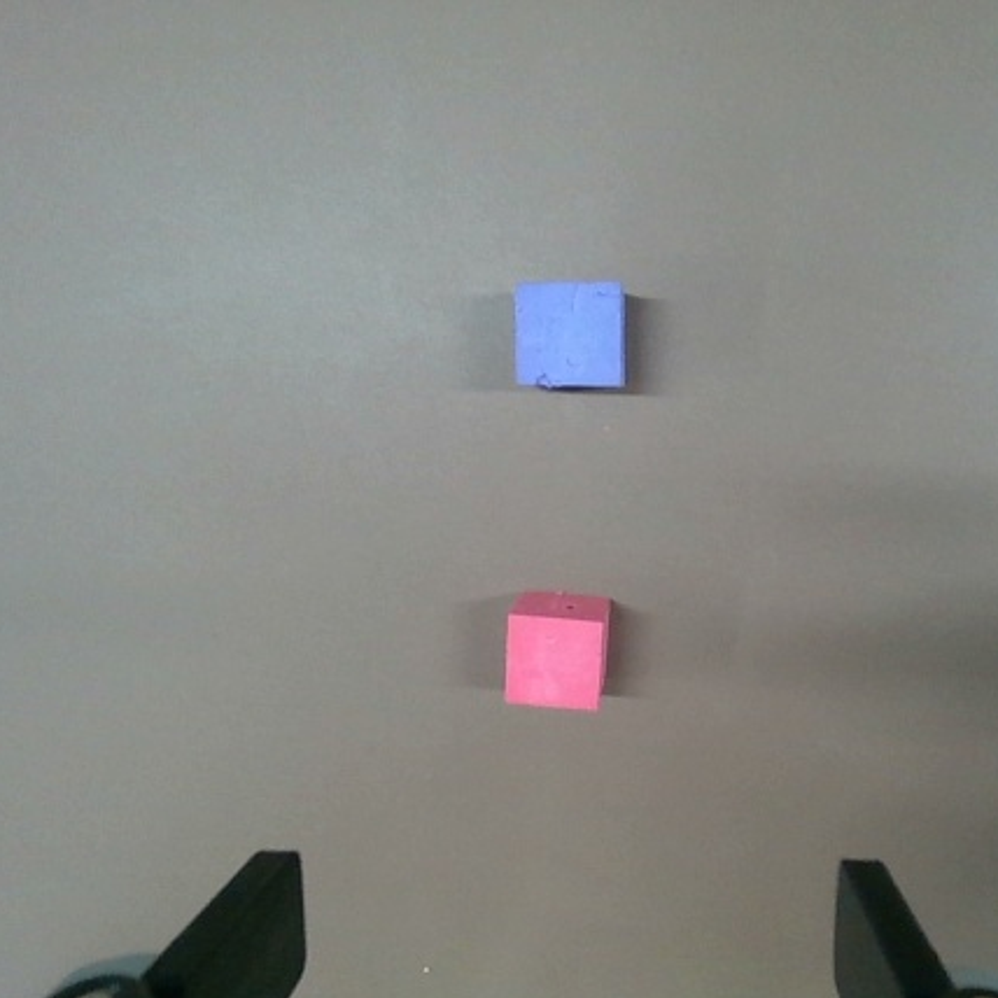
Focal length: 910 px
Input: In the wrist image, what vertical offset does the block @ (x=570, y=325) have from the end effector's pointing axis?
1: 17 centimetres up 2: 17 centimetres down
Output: 1: 17 centimetres up
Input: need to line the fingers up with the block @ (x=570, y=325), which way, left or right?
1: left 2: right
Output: 1: left
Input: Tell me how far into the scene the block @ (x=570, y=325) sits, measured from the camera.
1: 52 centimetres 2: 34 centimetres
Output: 1: 52 centimetres
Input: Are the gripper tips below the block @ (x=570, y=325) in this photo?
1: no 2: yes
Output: 2: yes
